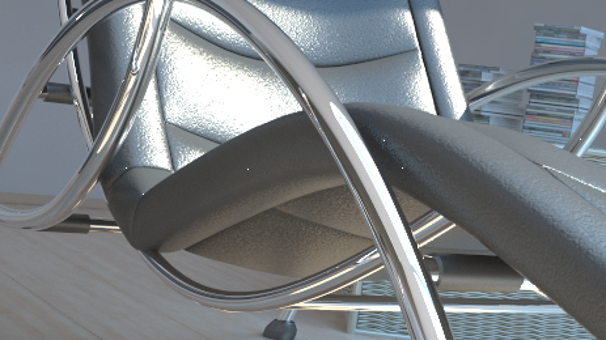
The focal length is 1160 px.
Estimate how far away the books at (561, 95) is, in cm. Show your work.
Opposite edges: (572, 25), (556, 145)
Actual size ~ 30.7 cm
Apparent size = sqrt((572 - 556)**2 + (145 - 25)**2) = 121 px
Depth = focal length * actual size / apparent size = 1160 * 30.7 / 121 = 294.3 cm
